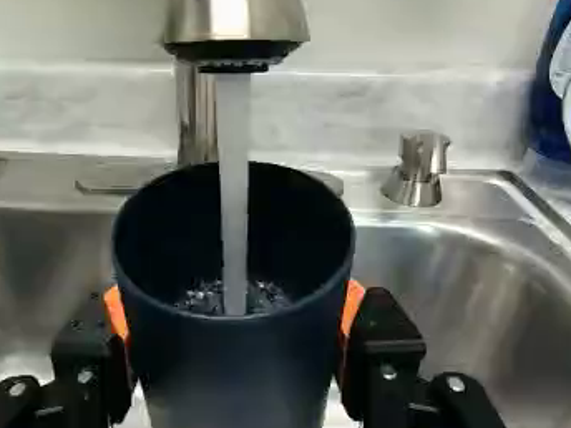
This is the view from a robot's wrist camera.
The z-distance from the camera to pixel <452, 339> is thirty-eight centimetres.
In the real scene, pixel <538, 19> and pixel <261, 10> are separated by forty-two centimetres, point to point.
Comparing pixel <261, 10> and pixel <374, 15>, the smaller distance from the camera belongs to pixel <261, 10>.
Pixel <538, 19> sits forty-two centimetres from the camera.
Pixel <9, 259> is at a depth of thirty-six centimetres.
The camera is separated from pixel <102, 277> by thirty-seven centimetres.
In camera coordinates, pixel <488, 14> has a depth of forty-one centimetres.
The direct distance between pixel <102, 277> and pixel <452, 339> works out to thirty-three centimetres.
